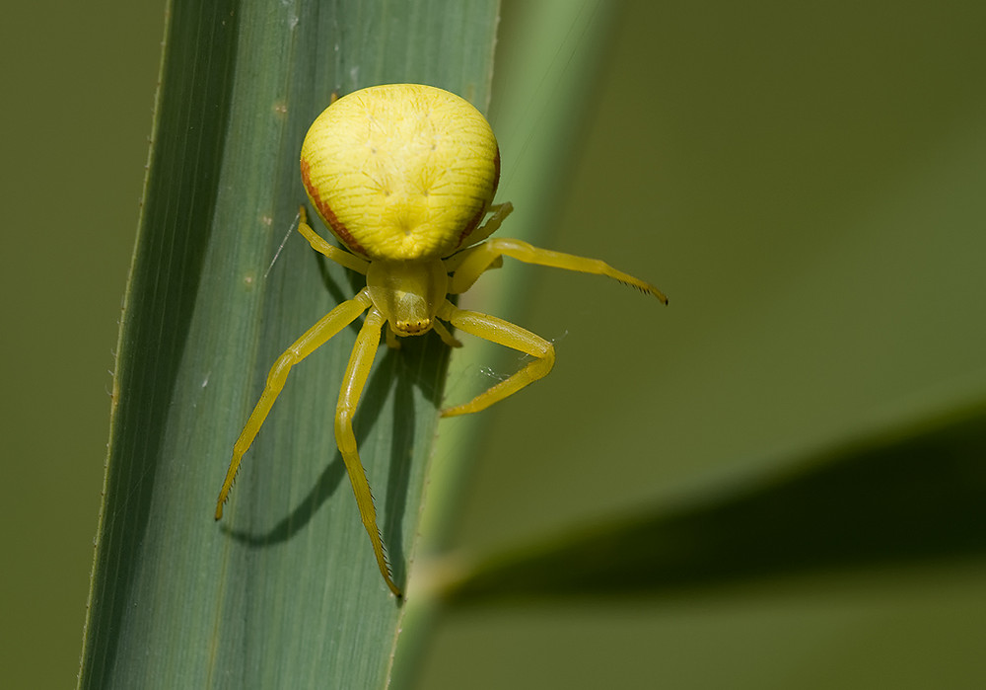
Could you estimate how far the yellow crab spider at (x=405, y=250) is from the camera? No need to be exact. 5 centimeters
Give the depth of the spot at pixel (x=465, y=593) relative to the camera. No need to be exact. 4 centimeters
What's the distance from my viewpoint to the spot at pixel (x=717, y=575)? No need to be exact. 4 centimeters
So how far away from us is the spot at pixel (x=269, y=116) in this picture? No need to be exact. 4 centimeters
